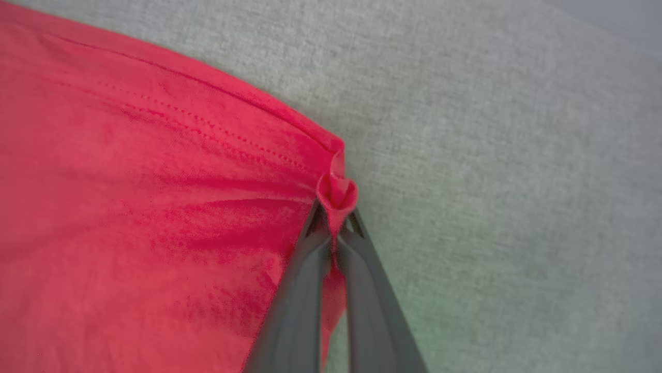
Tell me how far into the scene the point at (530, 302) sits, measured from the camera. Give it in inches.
Looks like 4.4 inches.
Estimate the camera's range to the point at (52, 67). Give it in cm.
Somewhere near 9.6 centimeters.
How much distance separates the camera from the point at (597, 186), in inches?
4.4 inches, roughly.
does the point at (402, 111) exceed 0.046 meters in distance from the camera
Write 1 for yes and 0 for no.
1
